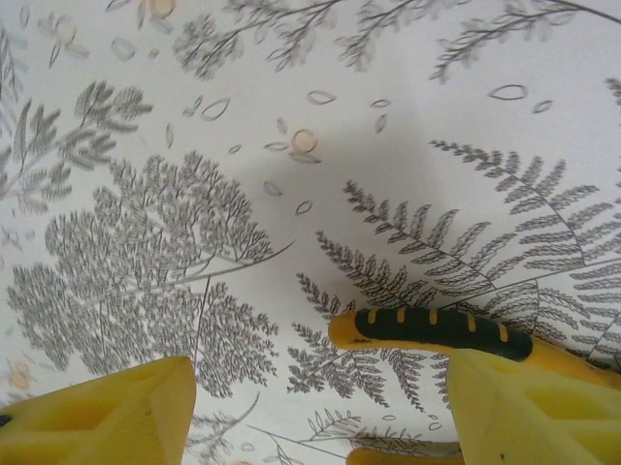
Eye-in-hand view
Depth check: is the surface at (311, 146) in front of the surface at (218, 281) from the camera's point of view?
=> Yep
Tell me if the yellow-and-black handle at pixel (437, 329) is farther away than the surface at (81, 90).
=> Nope
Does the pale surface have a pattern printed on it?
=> Yes, it does.
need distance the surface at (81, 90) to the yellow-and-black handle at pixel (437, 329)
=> 0.149 meters
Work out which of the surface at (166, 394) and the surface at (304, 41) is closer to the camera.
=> The surface at (166, 394)
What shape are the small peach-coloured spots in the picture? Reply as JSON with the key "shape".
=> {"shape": "round"}
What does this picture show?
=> Two yellow gripper fingers are above a white surface printed with grey ferns and leafy sprigs, where a curved yellow-orange handle with a dark striped grip is lying.
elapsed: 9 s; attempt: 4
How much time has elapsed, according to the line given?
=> 9 s
